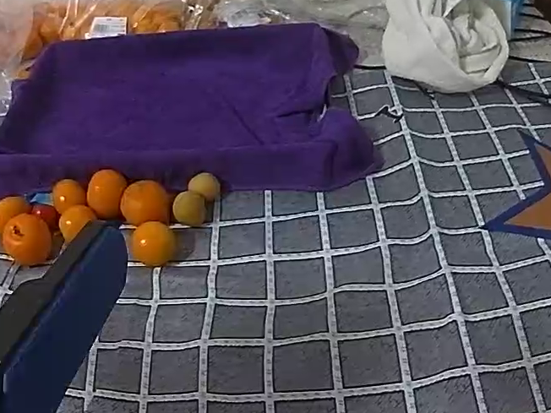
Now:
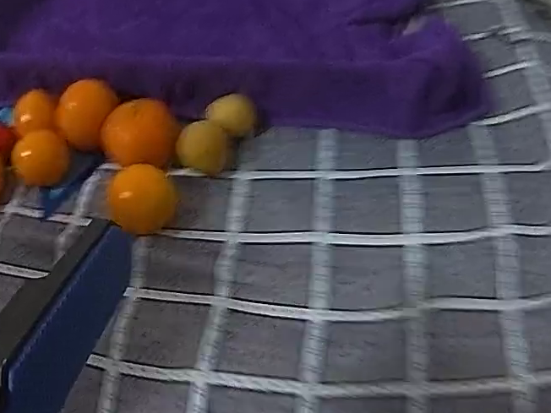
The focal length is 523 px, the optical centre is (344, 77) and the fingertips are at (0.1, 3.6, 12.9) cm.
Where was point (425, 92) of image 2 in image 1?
[330, 161]
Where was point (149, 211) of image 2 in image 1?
[159, 251]
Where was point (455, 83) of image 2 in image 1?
[350, 153]
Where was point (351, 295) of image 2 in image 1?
[289, 289]
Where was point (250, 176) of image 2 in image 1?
[221, 224]
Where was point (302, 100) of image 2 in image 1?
[249, 173]
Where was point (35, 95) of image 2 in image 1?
[67, 183]
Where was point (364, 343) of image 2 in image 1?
[299, 317]
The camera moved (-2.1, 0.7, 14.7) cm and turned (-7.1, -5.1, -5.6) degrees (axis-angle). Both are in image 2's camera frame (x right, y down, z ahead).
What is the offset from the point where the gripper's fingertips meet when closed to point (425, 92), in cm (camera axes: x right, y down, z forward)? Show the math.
In image 1: (330, 161)
Lens distortion: small
Without the rotation = (330, 161) rotated by (7.1, 5.1, 5.6) degrees = (372, 96)
Parallax in x = 372 − 425 = -53 px
Pixels from centre = 372 − 344 = 28 px
Depth = (focal length × move right − pixels from centre × move ahead) ÷ parallax = (523 × (-2.1) − 28 × 14.7) ÷ (-53) = (-1098.3 − 411.6) ÷ (-53) = -1509.9 ÷ (-53) = 28.5 cm
Right of the camera = (x − centre x) × depth ÷ focal length = (425 − 344) × 28.5 ÷ 523 = 4.4 cm
Down from the camera = (y − centre y) × depth ÷ focal length = (92 − 77) × 28.5 ÷ 523 = 0.8 cm
From the fingertips = (right, down, depth) − fingertips = (4.4, 0.8, 28.5) − (0.1, 3.6, 12.9) = (4.3, -2.8, 15.6) cm
Between the fingers? no
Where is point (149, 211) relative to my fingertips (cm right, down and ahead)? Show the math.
In image 1: (159, 251)
Lens distortion: too large to triangulate
Depth ≈ 22.7 cm
Right of the camera ≈ -9.2 cm
Down from the camera ≈ 6.3 cm
From the fingertips = (right, down, depth) − fingertips = (-9.2, 6.3, 22.7) − (0.1, 3.6, 12.9) = (-9.3, 2.7, 9.8) cm
Between the fingers? no
